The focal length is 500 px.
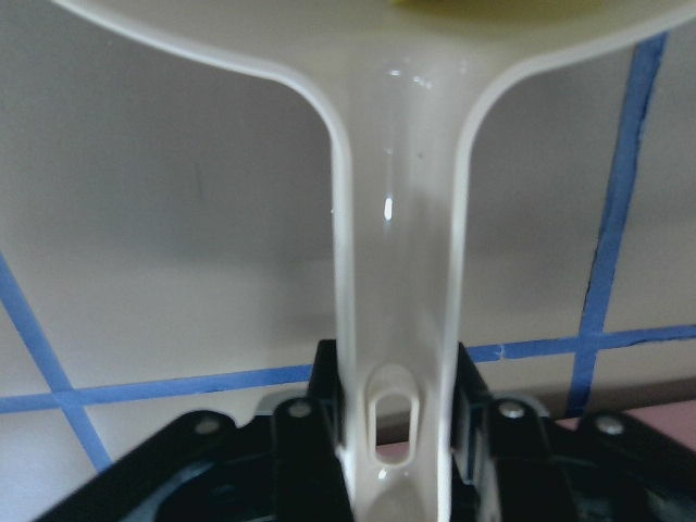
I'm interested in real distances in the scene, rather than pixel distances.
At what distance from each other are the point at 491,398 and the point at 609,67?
0.376 ft

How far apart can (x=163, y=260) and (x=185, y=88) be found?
6.2cm

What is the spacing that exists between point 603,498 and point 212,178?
141 millimetres

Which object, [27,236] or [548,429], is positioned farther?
[27,236]

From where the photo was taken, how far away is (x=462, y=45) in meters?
0.138

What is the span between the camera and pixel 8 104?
0.153 meters

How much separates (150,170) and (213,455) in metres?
0.105

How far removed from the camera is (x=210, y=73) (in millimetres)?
151

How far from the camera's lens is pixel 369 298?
0.148 meters

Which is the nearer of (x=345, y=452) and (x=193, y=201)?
(x=345, y=452)

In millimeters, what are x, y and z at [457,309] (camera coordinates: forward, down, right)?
(146, 14, 30)

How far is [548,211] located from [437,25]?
0.264ft

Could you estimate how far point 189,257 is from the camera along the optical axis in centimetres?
18.2

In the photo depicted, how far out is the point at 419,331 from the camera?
15.1 centimetres

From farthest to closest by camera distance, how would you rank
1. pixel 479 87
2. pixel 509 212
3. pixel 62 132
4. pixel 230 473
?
pixel 509 212, pixel 62 132, pixel 479 87, pixel 230 473

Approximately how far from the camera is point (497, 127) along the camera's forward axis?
0.546ft

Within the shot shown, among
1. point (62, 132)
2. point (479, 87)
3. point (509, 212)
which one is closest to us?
point (479, 87)

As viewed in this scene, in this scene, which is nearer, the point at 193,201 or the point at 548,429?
the point at 548,429

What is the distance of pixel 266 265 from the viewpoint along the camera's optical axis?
0.186 m

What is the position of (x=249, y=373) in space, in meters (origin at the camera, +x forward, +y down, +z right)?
(0.207, 0.047, -0.043)

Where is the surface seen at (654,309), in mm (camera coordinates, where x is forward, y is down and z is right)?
(206, 20, 124)

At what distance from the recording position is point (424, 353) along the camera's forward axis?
0.149 meters

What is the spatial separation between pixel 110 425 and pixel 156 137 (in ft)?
0.426
